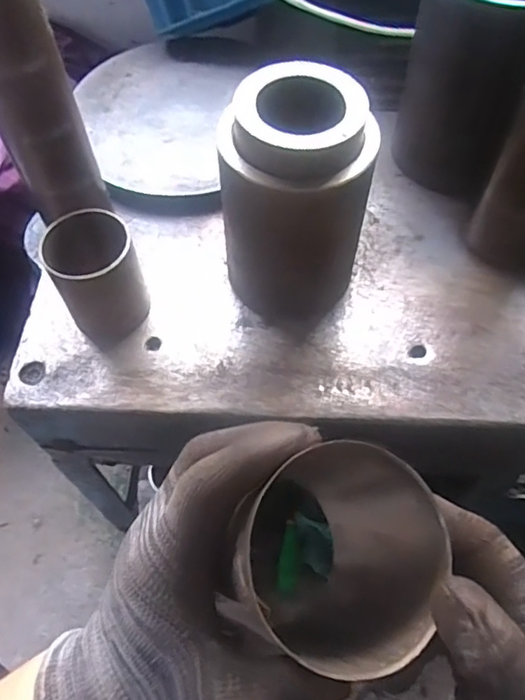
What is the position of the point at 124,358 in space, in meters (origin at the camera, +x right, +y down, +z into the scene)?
(-0.117, 0.007, 0.475)

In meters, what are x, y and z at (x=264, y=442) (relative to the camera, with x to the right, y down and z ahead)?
(0.001, 0.039, 0.239)

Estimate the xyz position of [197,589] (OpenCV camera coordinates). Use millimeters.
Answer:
(-27, 101, 237)

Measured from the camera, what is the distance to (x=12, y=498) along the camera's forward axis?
2.777 feet

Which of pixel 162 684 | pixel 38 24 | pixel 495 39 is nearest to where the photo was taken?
pixel 162 684

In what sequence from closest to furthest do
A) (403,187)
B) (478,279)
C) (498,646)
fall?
(498,646) → (478,279) → (403,187)

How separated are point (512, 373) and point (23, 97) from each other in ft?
1.394

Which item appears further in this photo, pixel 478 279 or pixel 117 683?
pixel 478 279

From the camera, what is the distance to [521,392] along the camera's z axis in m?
0.448

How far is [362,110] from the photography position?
367 millimetres

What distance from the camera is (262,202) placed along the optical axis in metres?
0.426

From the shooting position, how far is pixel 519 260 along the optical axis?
1.654ft

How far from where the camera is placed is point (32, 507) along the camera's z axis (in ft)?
2.732

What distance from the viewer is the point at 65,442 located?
20.37 inches

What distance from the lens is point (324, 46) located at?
67.7 cm

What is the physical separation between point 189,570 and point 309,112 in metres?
0.288

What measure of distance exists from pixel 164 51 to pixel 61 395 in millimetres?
441

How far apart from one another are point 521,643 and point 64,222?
0.404 m

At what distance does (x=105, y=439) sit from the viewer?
0.512m

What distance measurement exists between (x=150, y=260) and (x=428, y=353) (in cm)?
26.7

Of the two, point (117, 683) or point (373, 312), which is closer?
point (117, 683)

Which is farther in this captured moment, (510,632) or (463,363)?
(463,363)

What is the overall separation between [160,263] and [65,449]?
195mm
